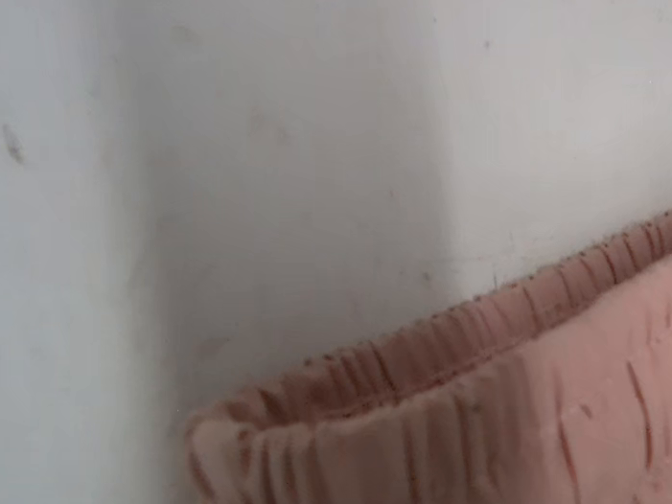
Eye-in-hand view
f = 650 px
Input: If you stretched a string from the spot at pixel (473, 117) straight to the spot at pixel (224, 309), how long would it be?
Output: approximately 2.4 in
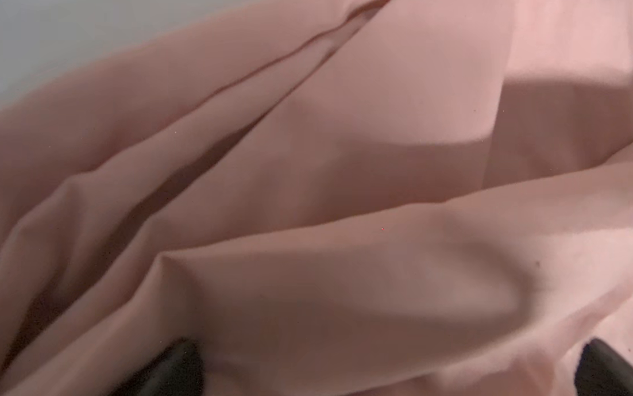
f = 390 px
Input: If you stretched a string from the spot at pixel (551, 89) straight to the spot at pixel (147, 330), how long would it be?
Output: approximately 6.0 in
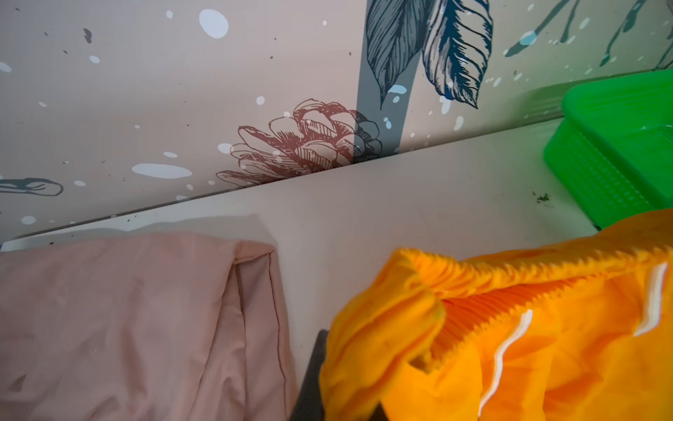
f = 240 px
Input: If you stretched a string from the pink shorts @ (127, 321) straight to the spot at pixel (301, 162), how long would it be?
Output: approximately 11.0 in
